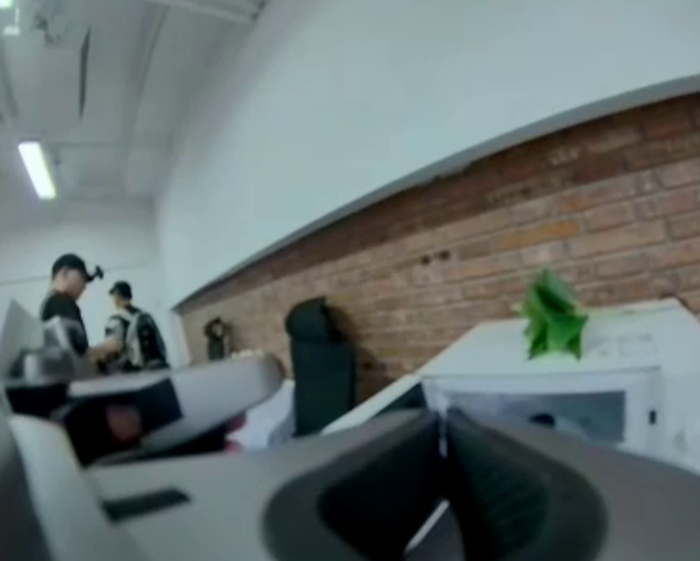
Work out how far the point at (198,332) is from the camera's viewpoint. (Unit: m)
3.297 meters
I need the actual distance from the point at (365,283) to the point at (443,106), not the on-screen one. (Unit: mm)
647 millimeters
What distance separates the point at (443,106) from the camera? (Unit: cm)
58.5 centimeters
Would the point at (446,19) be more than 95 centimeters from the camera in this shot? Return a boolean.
false
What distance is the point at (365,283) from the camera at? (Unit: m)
1.047 meters
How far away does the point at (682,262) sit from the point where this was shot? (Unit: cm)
32.4 centimeters
